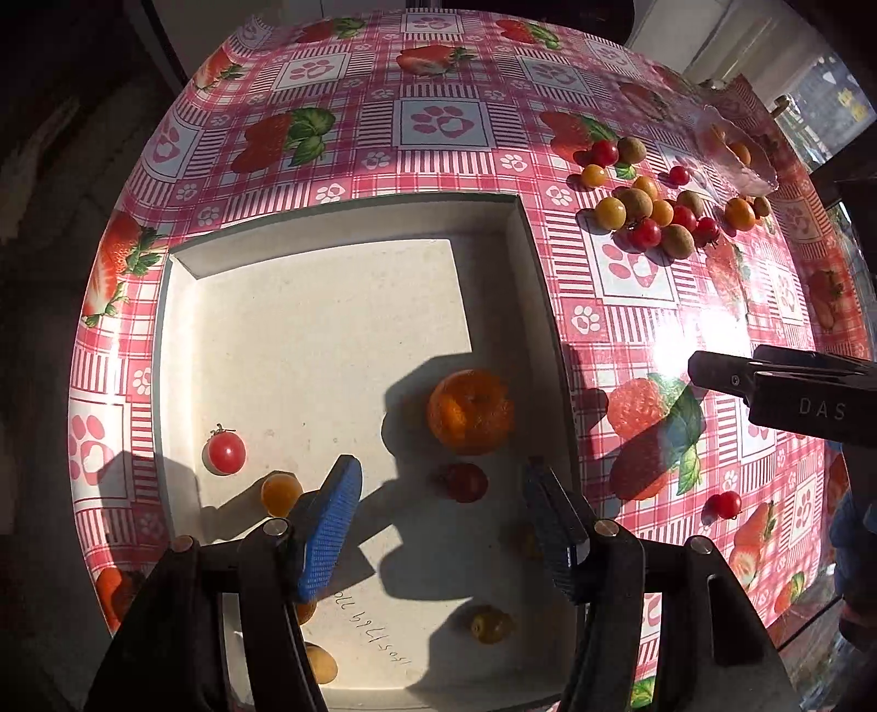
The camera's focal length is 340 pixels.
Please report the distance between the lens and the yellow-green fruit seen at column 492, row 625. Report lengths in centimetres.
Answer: 14.0 centimetres
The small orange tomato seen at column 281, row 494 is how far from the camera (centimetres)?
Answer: 14.3 centimetres
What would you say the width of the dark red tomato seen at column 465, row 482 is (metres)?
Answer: 0.020 metres
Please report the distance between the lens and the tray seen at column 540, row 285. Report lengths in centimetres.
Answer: 15.6 centimetres
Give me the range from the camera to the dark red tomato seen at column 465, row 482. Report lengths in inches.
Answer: 6.0 inches
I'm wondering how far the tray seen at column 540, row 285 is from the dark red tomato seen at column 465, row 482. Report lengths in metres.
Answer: 0.101 metres
